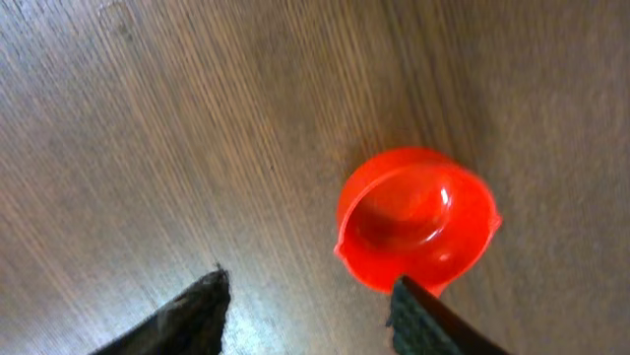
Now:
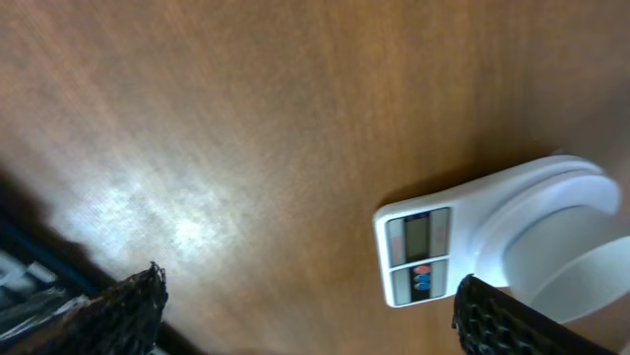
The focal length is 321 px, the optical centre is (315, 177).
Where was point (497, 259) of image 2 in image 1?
out of view
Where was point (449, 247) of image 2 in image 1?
out of view
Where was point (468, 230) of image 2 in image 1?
out of view
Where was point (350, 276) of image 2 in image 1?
out of view
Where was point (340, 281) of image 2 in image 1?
out of view
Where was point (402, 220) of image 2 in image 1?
out of view
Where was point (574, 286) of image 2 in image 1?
out of view
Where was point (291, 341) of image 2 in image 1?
out of view
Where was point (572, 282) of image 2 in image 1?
out of view
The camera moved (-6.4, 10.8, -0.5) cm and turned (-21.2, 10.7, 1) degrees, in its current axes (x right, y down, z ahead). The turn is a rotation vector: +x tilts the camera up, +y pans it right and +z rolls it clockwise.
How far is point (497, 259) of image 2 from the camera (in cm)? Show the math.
In image 1: out of view, so can't triangulate
Estimated depth ≈ 29.5 cm
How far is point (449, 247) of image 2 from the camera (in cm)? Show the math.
In image 1: out of view, so can't triangulate
Estimated depth ≈ 29.7 cm
